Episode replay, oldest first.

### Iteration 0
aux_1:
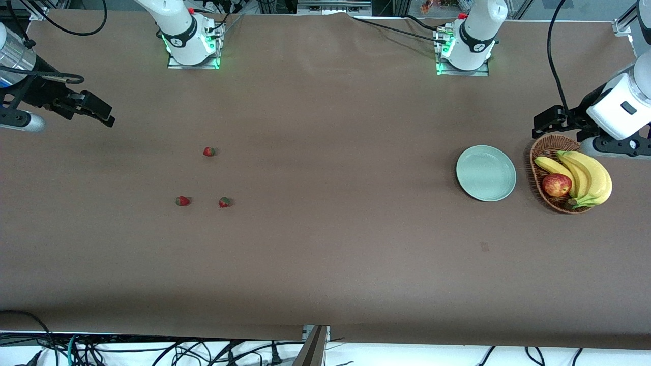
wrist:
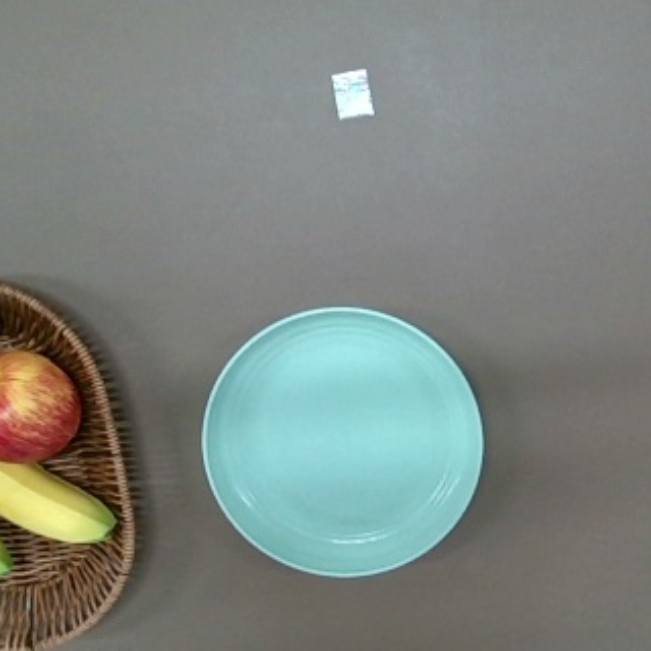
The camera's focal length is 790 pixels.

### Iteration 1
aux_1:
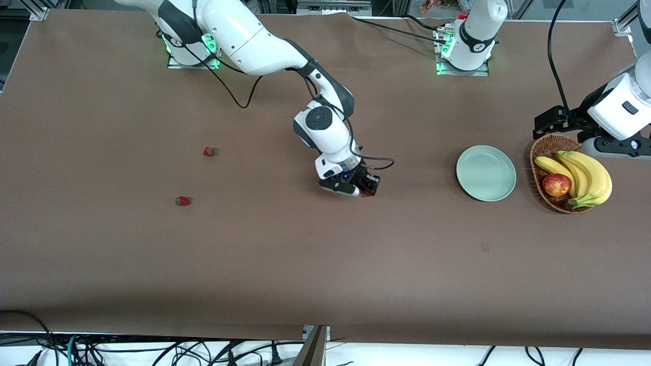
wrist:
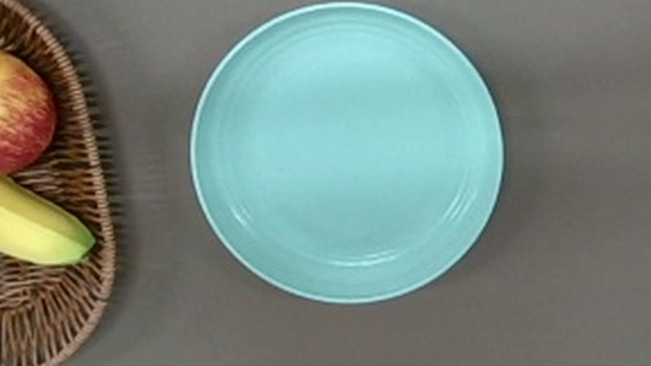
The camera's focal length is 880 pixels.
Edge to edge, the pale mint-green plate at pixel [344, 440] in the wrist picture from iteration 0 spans 0.197 m.
